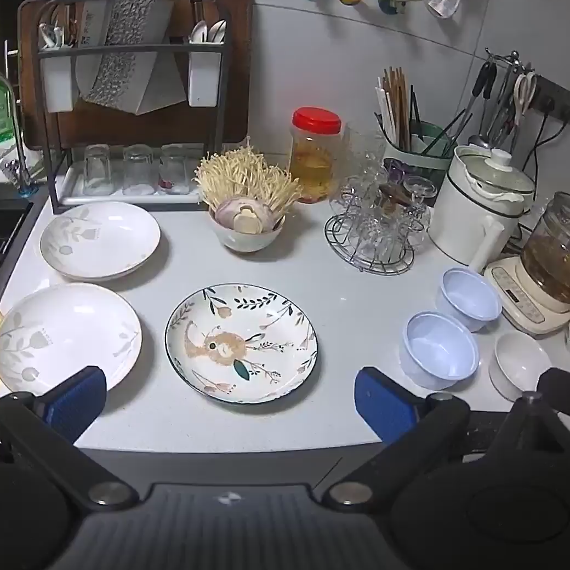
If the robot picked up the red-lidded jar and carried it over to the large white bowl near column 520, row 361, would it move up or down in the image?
down
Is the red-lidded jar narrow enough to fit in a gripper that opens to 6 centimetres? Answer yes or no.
no
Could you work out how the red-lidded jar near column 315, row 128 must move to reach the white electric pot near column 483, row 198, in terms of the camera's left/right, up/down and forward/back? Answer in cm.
right by 27.7 centimetres, down by 13.2 centimetres, back by 9.8 centimetres
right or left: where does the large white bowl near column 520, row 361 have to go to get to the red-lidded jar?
left
